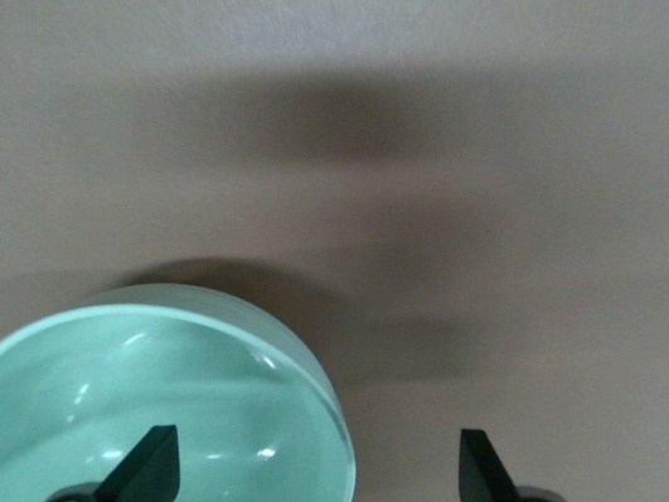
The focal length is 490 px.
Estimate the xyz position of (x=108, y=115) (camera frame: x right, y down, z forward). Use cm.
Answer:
(-8.0, -4.8, 17.6)

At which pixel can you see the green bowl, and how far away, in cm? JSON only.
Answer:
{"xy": [202, 394], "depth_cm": 21.1}

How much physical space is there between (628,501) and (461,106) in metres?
0.22

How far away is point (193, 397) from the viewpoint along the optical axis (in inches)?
8.33

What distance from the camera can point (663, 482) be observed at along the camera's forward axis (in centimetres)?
23.9

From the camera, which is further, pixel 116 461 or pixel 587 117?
pixel 116 461

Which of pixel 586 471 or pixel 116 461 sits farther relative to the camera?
pixel 586 471

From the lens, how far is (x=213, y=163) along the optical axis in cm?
18.2

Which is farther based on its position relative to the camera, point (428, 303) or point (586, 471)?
point (586, 471)

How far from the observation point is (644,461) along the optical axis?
0.766 feet

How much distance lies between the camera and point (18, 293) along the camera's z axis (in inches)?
7.93

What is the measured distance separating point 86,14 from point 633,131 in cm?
19.6

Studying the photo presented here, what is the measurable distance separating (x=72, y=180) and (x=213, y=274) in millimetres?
62

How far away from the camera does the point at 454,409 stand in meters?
0.22

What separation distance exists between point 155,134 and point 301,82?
56 mm

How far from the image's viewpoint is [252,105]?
17.5 centimetres

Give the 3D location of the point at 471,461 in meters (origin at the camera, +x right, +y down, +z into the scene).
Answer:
(0.037, 0.057, 0.129)

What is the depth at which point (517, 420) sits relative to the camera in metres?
0.22
